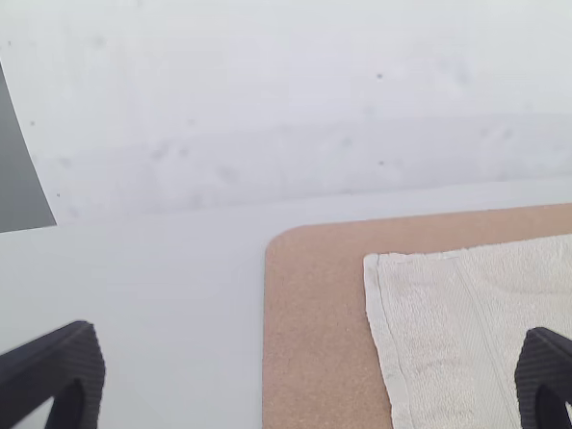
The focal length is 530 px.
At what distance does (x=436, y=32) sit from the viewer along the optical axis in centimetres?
68.8

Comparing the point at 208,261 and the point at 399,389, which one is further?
the point at 208,261

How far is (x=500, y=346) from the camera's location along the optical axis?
36.5 centimetres

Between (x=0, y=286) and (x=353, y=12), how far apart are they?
56.4 centimetres

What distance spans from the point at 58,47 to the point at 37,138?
0.17 metres

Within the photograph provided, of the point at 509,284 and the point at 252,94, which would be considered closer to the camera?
the point at 509,284

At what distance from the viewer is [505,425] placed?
1.021ft

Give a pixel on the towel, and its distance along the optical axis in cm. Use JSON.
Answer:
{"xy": [453, 345], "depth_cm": 37.3}

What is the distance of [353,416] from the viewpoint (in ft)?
1.11

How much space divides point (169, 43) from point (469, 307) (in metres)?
0.54

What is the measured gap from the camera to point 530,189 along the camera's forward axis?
51.1 centimetres

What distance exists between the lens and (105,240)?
0.52 metres

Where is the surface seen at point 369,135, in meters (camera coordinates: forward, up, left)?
(0.794, 0.121, -0.126)

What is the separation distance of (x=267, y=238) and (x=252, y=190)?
1.198 ft

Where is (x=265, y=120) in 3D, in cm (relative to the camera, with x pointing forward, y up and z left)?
(77.7, 13.9, 3.1)

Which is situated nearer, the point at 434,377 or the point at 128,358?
the point at 434,377

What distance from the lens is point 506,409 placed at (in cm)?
32.2

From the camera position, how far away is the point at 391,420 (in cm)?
33.1
